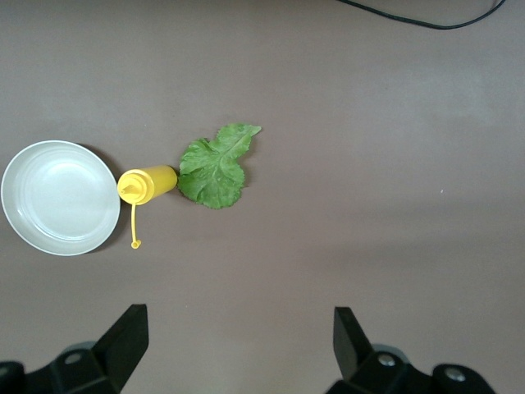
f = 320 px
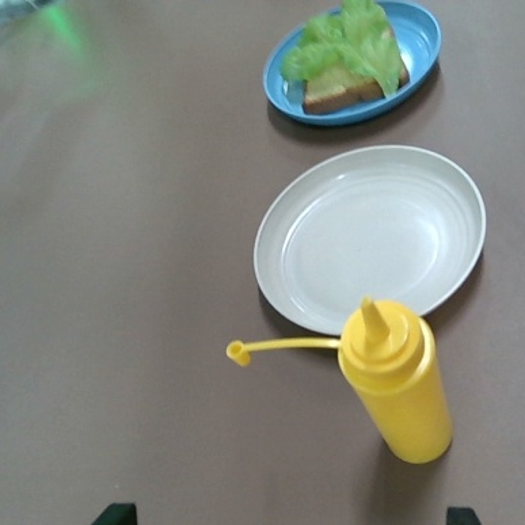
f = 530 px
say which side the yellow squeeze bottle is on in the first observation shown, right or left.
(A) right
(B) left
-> B
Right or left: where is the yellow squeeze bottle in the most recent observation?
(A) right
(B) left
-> A
